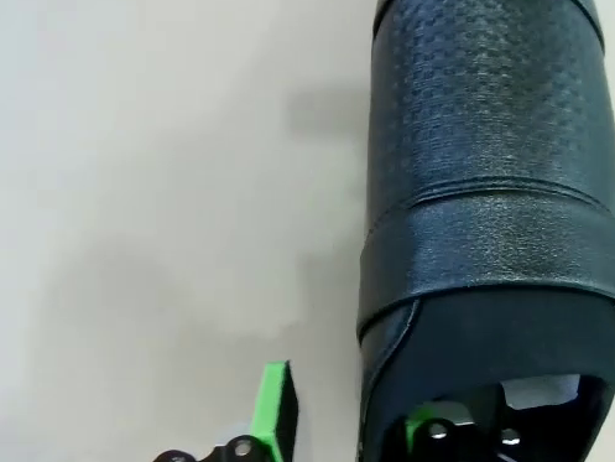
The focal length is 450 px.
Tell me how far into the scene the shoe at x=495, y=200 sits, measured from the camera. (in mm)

93mm

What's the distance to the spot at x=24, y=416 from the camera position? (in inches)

8.4in

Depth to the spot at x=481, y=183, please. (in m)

0.095m

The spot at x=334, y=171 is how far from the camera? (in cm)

17.0cm

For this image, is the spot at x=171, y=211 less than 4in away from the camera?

nope

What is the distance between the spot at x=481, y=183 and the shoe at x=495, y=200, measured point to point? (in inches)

0.2in

